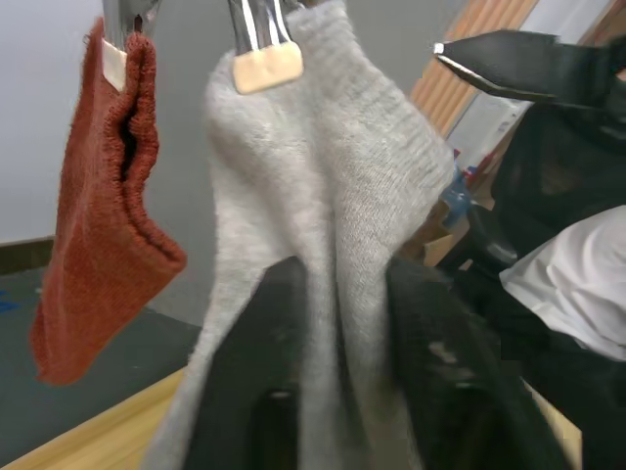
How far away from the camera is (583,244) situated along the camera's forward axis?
2.684 feet

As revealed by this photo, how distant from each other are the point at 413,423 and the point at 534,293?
0.918 meters

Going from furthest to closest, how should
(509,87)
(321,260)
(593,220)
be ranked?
1. (593,220)
2. (509,87)
3. (321,260)

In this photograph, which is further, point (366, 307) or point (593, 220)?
point (593, 220)

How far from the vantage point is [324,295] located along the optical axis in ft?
0.287

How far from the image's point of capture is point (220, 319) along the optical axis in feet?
0.330

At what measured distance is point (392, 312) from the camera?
3.04 inches

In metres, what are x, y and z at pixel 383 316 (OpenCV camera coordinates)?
(0.015, 0.017, 0.081)

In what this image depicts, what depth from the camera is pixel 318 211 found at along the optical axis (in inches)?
3.61

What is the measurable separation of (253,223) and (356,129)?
0.120 feet

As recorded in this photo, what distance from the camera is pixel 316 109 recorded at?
96mm

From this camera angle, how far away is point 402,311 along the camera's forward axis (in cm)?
7.1

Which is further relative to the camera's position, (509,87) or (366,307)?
(509,87)

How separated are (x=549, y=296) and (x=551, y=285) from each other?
0.077 ft

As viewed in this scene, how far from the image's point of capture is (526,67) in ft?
0.488

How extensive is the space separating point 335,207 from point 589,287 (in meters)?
0.913

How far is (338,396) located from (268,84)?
7.8cm

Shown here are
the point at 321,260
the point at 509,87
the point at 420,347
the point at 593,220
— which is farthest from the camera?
the point at 593,220

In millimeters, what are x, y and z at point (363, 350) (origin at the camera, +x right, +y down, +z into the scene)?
(11, 25, 82)

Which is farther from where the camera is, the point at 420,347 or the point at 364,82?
the point at 364,82

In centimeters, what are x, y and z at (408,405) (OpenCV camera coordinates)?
(1.7, 3.0, 6.7)

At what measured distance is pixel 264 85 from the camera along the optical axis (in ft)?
0.328
